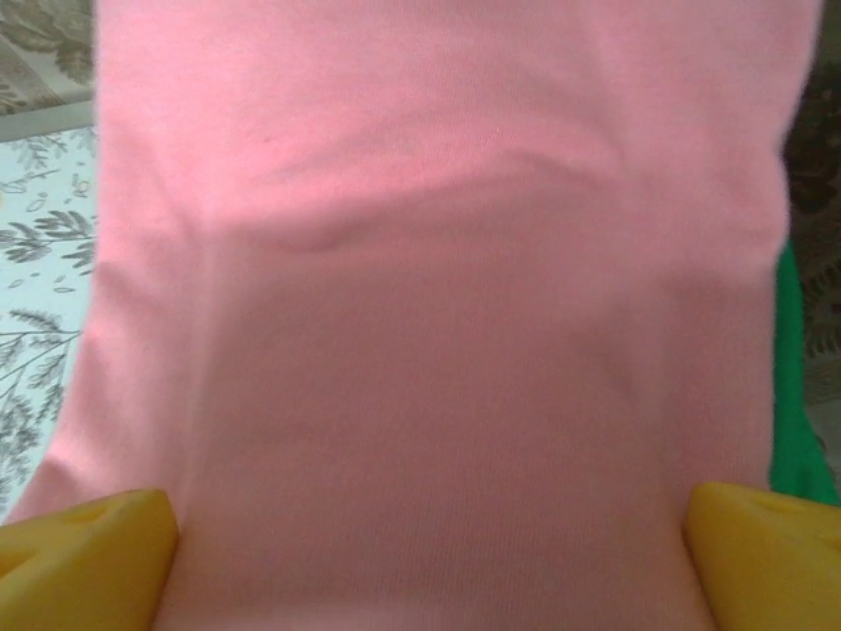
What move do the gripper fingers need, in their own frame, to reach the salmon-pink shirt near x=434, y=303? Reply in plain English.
The gripper-frame move from the fingertips to the salmon-pink shirt near x=434, y=303 is 0.1cm to the right, 2.9cm up and 2.8cm forward.
